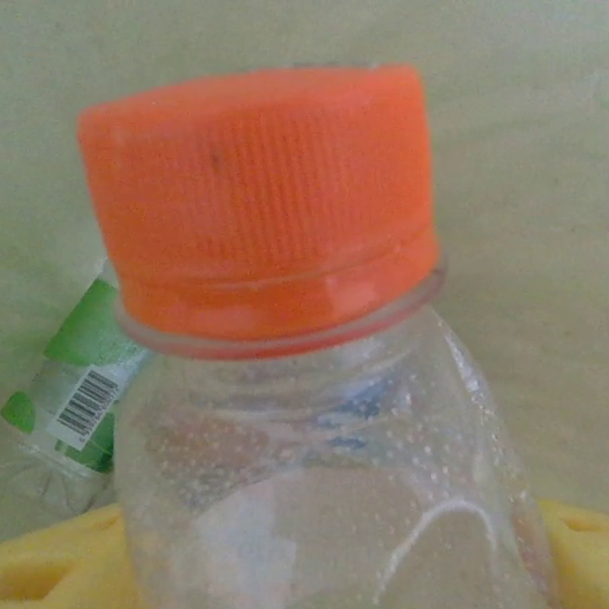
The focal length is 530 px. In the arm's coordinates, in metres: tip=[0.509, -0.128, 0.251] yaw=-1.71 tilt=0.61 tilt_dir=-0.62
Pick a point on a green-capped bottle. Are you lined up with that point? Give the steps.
Green-capped bottle: at (55, 457)
Spot straight below the gripper: (341, 525)
Error right in the picture ≈ -0.075 m
Error up in the picture ≈ -0.011 m, after correcting for the viewing angle (in raw pixels, the point is above the landing spot)
Picture right, in the arm's axes = (cos(yaw), sin(yaw)) = (cos(-1.71), sin(-1.71)) = (-0.139, -0.990)
Picture up, in the arm's axes = (-sin(yaw), cos(yaw)) = (0.990, -0.139)
Move = error right × picture right + error up × picture up = -0.075 × (-0.139, -0.990) + (-0.011) × (0.990, -0.139) = (0.000, 0.076) m
Goal = tip + move = (0.509, -0.128) + (0.000, 0.076) = (0.509, -0.052) m
Length of the move = √(0.000² + 0.076²) = 0.076 m
Lined up (within 0.02 m)? 0.076 ≥ 0.02, so no
